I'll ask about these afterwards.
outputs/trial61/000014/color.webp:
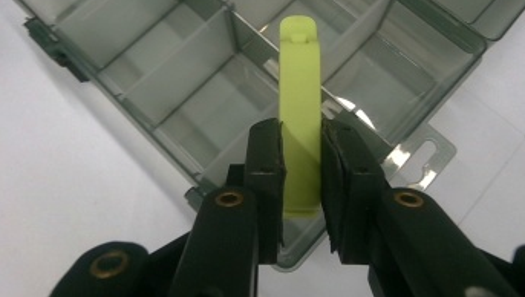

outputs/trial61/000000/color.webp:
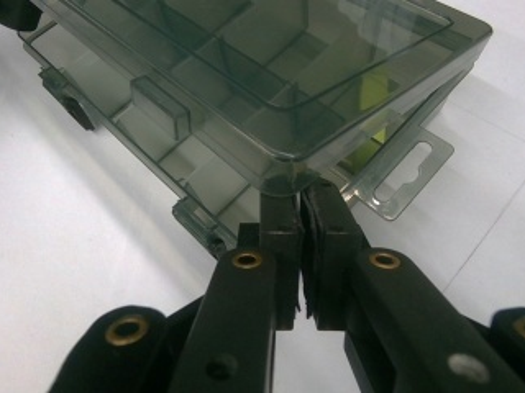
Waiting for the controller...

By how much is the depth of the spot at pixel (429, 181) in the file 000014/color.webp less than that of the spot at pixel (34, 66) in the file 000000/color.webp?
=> 11.4 centimetres
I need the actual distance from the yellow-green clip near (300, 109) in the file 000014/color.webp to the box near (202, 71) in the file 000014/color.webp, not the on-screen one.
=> about 8.7 centimetres
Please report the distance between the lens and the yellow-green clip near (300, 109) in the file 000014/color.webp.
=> about 10.3 centimetres
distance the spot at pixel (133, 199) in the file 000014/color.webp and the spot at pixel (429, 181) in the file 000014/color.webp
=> about 14.1 centimetres
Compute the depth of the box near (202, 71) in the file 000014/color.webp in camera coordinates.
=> about 17.3 centimetres
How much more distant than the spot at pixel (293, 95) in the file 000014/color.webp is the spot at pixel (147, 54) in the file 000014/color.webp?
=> about 8.6 centimetres
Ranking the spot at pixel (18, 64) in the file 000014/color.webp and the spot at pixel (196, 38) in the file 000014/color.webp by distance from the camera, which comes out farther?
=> the spot at pixel (18, 64) in the file 000014/color.webp
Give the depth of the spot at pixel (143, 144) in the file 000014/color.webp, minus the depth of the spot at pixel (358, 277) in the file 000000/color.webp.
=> 11.1 centimetres
